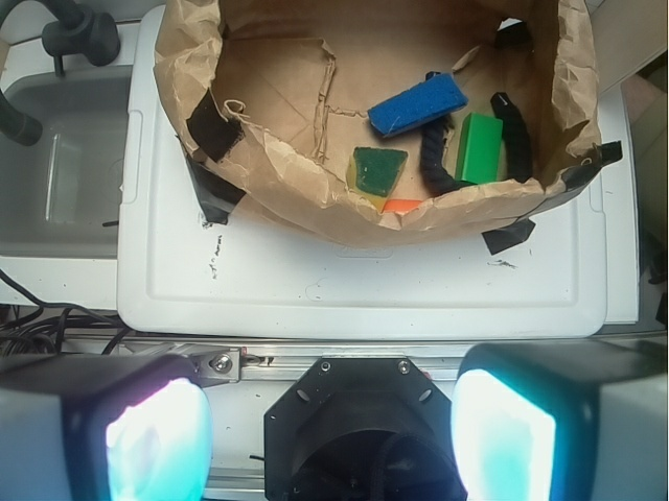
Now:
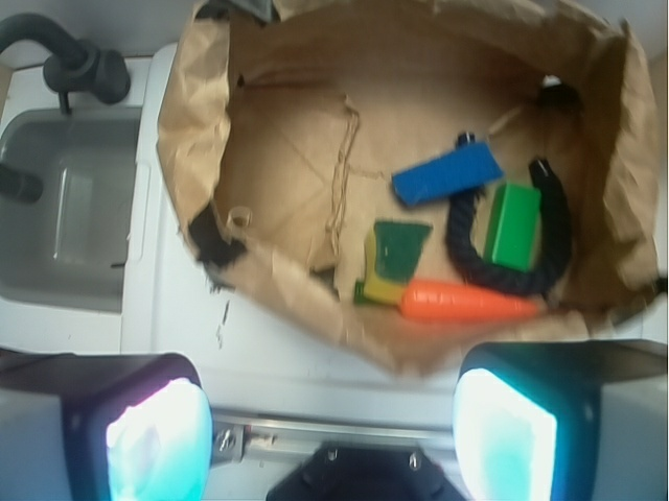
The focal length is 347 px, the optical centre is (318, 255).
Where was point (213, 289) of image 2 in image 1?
[206, 223]
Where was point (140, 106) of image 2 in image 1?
[131, 64]
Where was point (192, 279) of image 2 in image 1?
[186, 216]
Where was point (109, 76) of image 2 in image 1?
[103, 36]
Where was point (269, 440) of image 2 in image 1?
[264, 362]
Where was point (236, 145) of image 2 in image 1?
[224, 91]
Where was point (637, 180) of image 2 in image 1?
[577, 76]
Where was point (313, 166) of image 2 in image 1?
[295, 107]
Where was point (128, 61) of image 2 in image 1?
[118, 25]
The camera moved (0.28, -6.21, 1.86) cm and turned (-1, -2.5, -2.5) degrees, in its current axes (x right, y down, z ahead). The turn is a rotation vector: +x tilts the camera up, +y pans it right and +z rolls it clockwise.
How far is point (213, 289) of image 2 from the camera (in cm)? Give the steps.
Match in image 1: (206, 223)
Lens distortion: small
Without the rotation = (206, 223) rotated by (1, 2.5, 2.5) degrees = (224, 213)
Parallax in y = 213 - 289 = -76 px
Pixels from centre = 213 - 255 = -42 px
Depth = (focal length · move down - pixels from centre · move ahead) / parallax = (347 · (-6.21) - (-42) · 1.86) / (-76) = (-2154.87 - (-78.12)) / (-76) = -2076.75 / (-76) = 27.3 cm
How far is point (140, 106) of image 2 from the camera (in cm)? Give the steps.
Match in image 1: (131, 64)
Lens distortion: too large to triangulate
Depth by eye ≈ 30.2 cm
